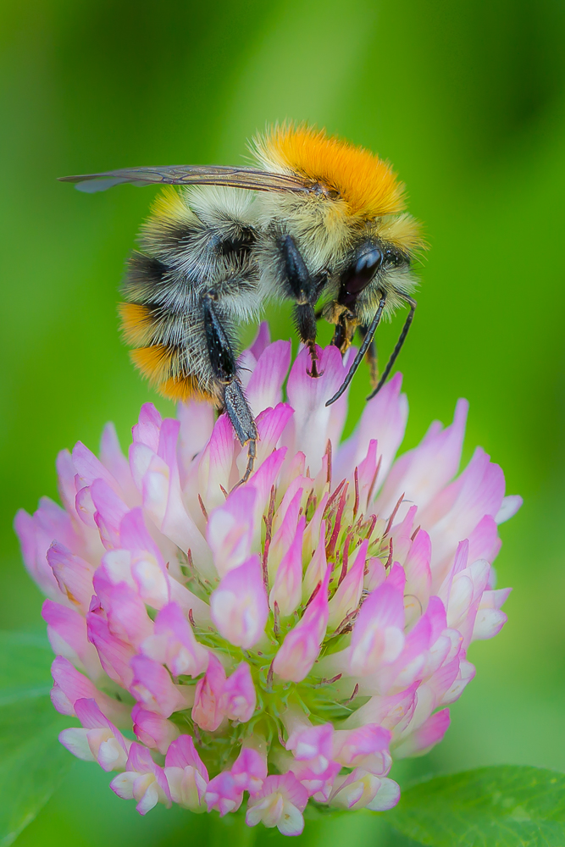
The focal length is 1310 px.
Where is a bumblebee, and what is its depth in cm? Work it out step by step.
Pixel: (263, 257)
Edge pixels: (123, 323), (402, 199)
Apparent span = sqrt((402 - 123)^2 + (323 - 199)^2) = 305 px
Actual span ≈ 1.3 cm
Depth = focal length * actual span / apparent span = 1310 * 1.3 / 305 = 5.6 cm
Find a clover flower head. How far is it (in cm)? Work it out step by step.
Pixel: (265, 596)
Edge pixels: (62, 711), (498, 469)
Apparent span = sqrt((498 - 62)^2 + (711 - 469)^2) = 499 px
Actual span ≈ 2.0 cm
Depth = focal length * actual span / apparent span = 1310 * 2.0 / 499 = 5.3 cm
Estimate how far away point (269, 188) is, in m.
0.056
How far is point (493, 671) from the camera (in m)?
0.077
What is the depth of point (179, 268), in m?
0.057
